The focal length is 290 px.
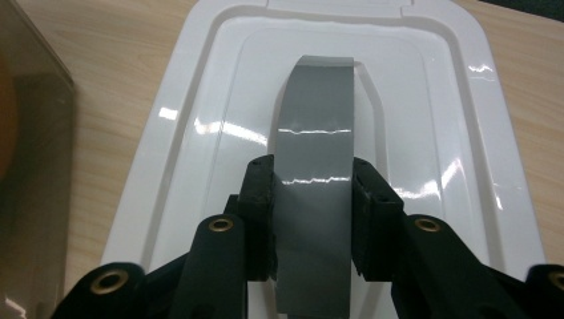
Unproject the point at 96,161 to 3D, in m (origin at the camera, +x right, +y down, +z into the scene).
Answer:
(-0.120, 0.001, 0.186)

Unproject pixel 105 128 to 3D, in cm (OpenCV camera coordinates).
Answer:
(-12.0, -2.1, 19.6)

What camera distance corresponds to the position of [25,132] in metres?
0.190

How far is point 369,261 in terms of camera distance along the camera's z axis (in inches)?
2.97

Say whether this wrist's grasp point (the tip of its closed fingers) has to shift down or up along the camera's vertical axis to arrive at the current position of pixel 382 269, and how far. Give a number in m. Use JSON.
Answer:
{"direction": "down", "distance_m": 0.022}

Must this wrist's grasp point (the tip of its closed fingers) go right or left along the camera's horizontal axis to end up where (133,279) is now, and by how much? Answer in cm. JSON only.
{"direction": "left", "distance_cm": 3.8}

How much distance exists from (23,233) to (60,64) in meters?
0.113

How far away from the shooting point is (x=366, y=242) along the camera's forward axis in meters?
0.075

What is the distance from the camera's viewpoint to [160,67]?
0.721 ft

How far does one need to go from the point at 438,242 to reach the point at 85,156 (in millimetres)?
205

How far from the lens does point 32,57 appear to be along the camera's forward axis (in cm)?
17.2

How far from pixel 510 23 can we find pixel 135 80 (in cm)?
32.4

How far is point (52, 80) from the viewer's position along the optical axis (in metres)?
0.193

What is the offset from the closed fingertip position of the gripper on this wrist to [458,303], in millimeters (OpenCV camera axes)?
(20, 17, -66)

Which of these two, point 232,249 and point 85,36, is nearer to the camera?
point 232,249

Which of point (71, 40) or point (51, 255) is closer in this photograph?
point (51, 255)

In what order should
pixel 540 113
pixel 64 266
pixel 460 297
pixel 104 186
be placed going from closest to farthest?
pixel 460 297
pixel 64 266
pixel 104 186
pixel 540 113

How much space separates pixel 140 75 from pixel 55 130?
0.068m

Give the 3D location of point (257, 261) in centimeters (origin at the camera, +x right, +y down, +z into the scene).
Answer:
(-0.6, 2.6, 7.3)

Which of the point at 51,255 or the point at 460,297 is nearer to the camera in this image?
the point at 460,297

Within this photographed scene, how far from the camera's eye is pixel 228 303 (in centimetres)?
4.6

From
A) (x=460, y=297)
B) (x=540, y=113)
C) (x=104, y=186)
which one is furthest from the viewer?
(x=540, y=113)

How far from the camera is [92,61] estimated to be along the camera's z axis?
0.219 m

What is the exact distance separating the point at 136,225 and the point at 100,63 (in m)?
0.159

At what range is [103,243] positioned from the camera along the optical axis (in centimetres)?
16.5

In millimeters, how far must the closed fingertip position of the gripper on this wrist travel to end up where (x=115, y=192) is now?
131

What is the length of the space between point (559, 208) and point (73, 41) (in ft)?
1.212
